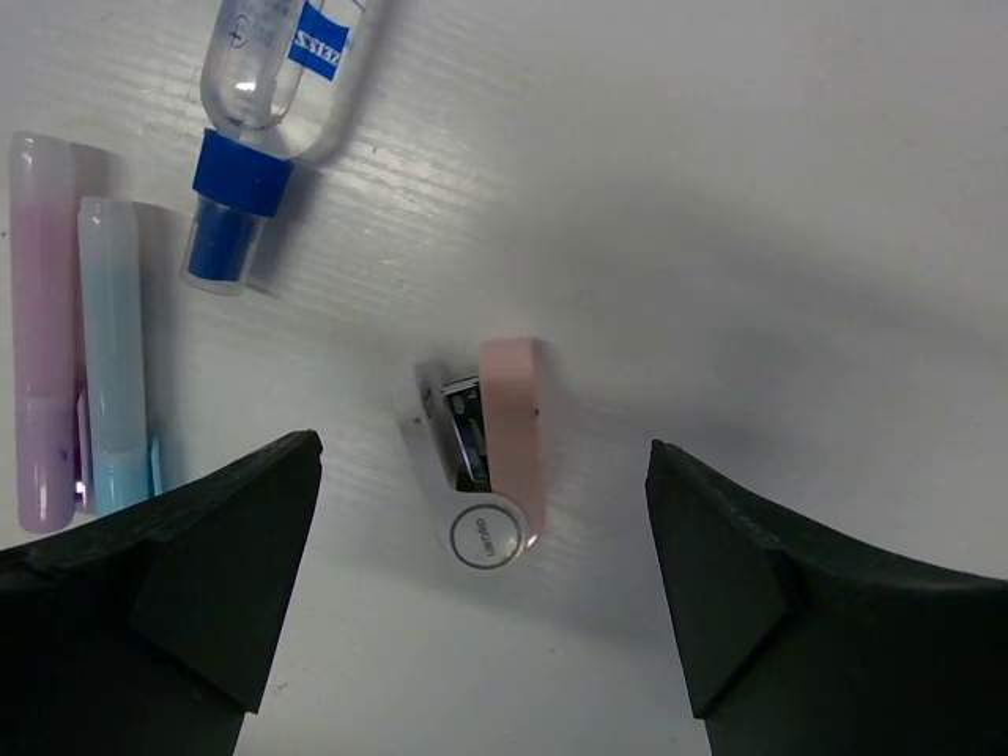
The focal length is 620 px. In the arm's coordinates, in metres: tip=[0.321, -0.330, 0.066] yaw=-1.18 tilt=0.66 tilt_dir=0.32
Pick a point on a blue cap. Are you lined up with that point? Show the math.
Blue cap: pixel (240, 181)
Spot straight below the gripper: (477, 422)
Offset right in the picture ≈ -0.062 m
Offset up in the picture ≈ 0.065 m
Picture right, in the arm's axes = (cos(yaw), sin(yaw)) = (cos(-1.18), sin(-1.18)) = (0.381, -0.925)
Picture up, in the arm's axes = (-sin(yaw), cos(yaw)) = (0.925, 0.381)
Move = offset right * picture right + offset up * picture up = -0.062 * (0.381, -0.925) + 0.065 * (0.925, 0.381) = (0.037, 0.082) m
New position = tip + move = (0.321, -0.330) + (0.037, 0.082) = (0.358, -0.248) m
Distance to move = sqrt(0.037^2 + 0.082^2) = 0.090 m
Lined up (within 0.02 m)? 0.090 >= 0.02, so no
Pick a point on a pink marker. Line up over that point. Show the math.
Pink marker: pixel (43, 260)
Spot straight below the gripper: (477, 422)
Offset right in the picture ≈ -0.121 m
Offset up in the picture ≈ 0.045 m
Picture right, in the arm's axes = (cos(yaw), sin(yaw)) = (cos(-1.18), sin(-1.18)) = (0.381, -0.925)
Picture up, in the arm's axes = (-sin(yaw), cos(yaw)) = (0.925, 0.381)
Move = offset right * picture right + offset up * picture up = -0.121 * (0.381, -0.925) + 0.045 * (0.925, 0.381) = (-0.004, 0.129) m
New position = tip + move = (0.321, -0.330) + (-0.004, 0.129) = (0.317, -0.201) m
Distance to move = sqrt((-0.004)^2 + 0.129^2) = 0.129 m
Lined up to begin with (within 0.02 m)? 0.129 >= 0.02, so no
